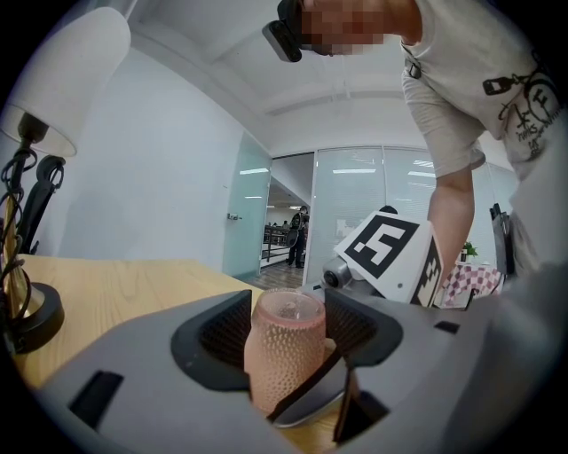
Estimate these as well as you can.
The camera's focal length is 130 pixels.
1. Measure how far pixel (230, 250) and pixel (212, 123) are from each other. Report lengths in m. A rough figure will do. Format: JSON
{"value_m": 1.70}
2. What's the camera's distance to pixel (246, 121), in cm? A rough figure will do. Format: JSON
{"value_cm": 195}
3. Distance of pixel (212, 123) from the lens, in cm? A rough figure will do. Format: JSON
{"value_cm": 132}
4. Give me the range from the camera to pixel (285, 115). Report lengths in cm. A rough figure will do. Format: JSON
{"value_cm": 227}
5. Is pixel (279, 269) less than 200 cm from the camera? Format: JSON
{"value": false}
